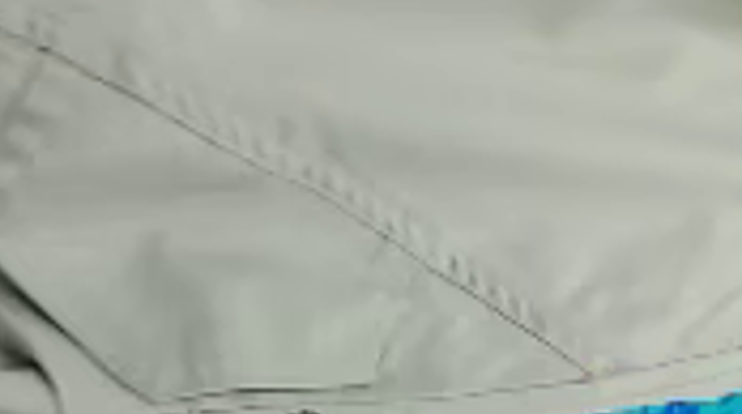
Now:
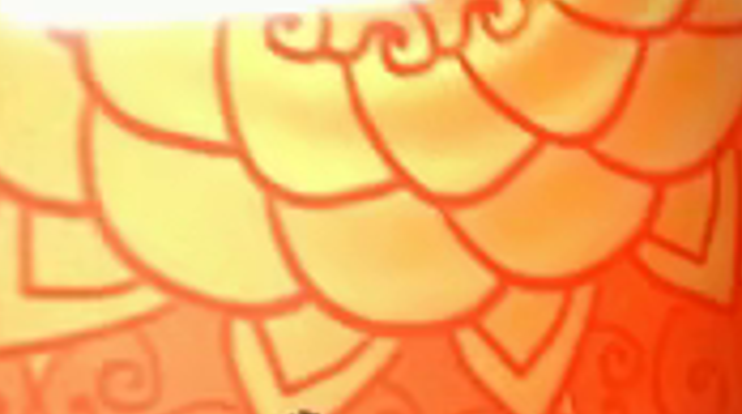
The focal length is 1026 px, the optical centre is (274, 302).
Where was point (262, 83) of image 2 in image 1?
out of view
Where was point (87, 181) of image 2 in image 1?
out of view
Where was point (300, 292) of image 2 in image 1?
out of view
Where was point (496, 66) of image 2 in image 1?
out of view
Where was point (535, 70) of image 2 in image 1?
out of view
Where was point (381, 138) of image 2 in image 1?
out of view
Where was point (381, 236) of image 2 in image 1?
out of view
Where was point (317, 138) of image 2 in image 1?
out of view
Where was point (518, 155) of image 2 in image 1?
out of view
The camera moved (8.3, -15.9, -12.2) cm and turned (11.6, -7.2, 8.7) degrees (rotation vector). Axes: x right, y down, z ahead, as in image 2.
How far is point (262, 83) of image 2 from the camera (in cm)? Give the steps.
Match in image 1: out of view, so can't triangulate
Depth by eye ≈ 39.0 cm
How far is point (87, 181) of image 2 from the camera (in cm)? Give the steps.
Match in image 1: out of view, so can't triangulate
Depth by eye ≈ 37.1 cm
